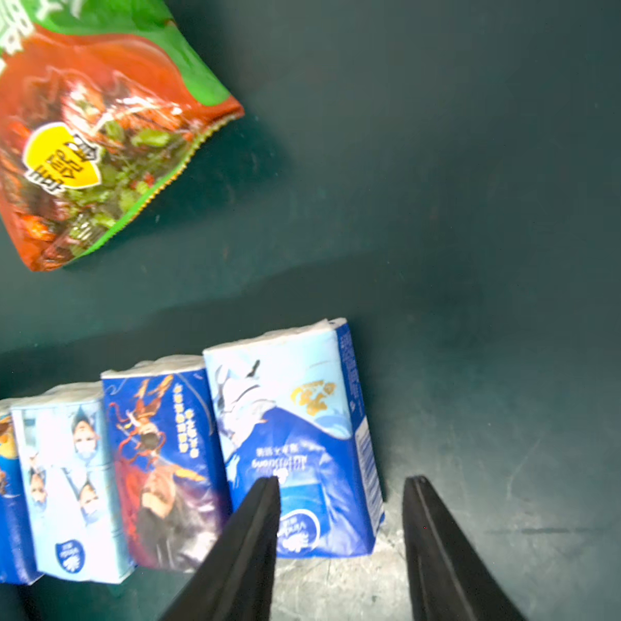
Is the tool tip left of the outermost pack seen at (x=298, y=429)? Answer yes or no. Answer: no
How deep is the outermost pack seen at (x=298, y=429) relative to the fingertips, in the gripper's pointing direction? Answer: 2.7 centimetres
